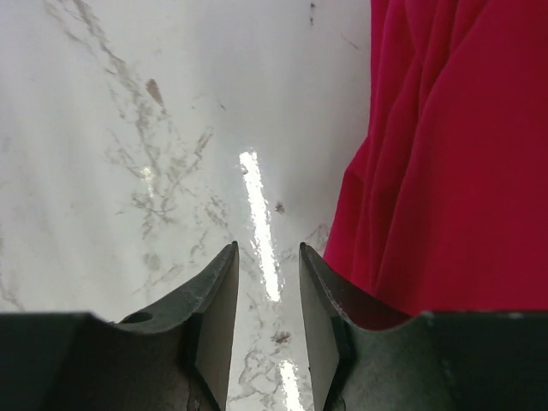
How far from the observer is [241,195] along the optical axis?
18.8 centimetres

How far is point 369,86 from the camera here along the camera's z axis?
15.4 centimetres

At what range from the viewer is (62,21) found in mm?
189

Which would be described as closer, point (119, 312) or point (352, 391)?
point (352, 391)

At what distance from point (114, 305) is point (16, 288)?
0.312ft

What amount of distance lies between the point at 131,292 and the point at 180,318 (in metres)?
0.180

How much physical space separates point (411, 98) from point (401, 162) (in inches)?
0.92

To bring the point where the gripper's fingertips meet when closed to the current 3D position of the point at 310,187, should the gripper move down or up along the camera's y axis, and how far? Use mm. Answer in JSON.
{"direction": "up", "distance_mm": 30}

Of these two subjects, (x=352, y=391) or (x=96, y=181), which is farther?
(x=96, y=181)

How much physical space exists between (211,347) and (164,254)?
143 millimetres

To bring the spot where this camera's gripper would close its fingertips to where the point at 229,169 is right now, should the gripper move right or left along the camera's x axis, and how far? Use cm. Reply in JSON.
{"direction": "left", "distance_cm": 2.2}

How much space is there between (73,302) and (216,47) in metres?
0.213

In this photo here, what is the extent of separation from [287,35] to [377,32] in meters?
0.042

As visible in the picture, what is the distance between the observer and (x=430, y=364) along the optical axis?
34mm

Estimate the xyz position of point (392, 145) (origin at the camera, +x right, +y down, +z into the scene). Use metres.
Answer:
(0.045, -0.023, 0.125)

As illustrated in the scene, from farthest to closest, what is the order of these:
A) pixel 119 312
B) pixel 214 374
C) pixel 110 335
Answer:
1. pixel 119 312
2. pixel 214 374
3. pixel 110 335

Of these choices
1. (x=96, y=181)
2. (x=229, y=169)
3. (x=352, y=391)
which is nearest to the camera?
(x=352, y=391)

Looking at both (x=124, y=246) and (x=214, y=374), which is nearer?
(x=214, y=374)

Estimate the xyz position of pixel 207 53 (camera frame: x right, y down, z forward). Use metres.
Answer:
(-0.033, -0.078, 0.171)

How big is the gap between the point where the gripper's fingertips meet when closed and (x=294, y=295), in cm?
5.8

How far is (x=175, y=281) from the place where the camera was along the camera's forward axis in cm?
21.8

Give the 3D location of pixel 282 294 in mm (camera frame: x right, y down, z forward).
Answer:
(6, 52, 198)

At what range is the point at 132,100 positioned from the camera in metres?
0.190

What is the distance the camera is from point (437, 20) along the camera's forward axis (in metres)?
0.108

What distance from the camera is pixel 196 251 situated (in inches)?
8.13

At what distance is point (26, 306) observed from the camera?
0.883 feet

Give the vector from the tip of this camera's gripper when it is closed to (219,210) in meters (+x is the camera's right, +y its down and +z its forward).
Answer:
(-0.029, -0.018, 0.045)
